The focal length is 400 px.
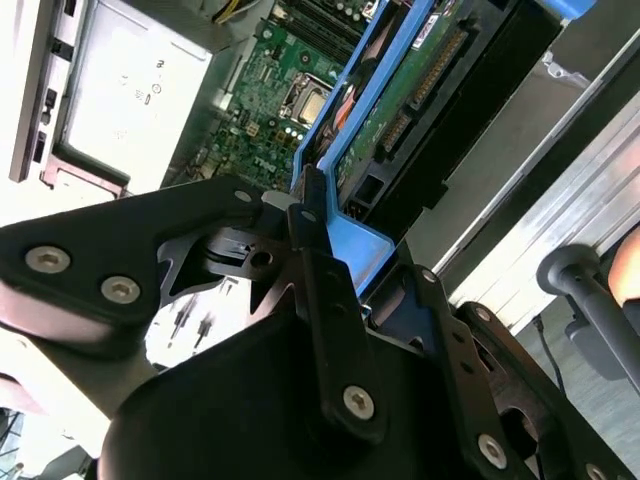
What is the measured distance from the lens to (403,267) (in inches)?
5.19

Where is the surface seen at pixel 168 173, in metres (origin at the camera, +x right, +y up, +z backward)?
(-0.124, 0.052, -0.326)

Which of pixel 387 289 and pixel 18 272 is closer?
pixel 18 272

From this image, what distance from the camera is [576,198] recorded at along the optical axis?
1.604ft

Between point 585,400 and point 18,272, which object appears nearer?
point 18,272

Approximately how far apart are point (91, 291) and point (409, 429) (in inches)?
2.43

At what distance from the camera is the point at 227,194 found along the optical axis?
10.8 cm

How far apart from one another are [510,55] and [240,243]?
9.7cm

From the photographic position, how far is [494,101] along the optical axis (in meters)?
0.125

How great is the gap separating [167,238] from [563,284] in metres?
0.573

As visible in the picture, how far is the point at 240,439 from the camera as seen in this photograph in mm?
59

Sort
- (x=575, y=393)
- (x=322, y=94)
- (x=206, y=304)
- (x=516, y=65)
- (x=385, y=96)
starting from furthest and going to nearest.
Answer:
(x=575, y=393), (x=206, y=304), (x=322, y=94), (x=385, y=96), (x=516, y=65)

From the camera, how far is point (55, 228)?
0.073 m

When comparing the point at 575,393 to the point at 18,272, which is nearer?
the point at 18,272

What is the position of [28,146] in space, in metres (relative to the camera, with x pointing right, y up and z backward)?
(-0.213, 0.066, -0.287)

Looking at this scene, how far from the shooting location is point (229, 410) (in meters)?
0.062

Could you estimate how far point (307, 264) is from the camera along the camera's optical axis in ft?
0.302

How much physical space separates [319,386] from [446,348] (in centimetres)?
3.9

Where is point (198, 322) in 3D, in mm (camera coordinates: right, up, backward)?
(-177, -126, -583)

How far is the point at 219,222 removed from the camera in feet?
0.327

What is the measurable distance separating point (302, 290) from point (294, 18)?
0.361 m

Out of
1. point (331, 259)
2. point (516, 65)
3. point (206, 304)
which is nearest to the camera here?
point (331, 259)

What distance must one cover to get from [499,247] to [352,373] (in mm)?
511
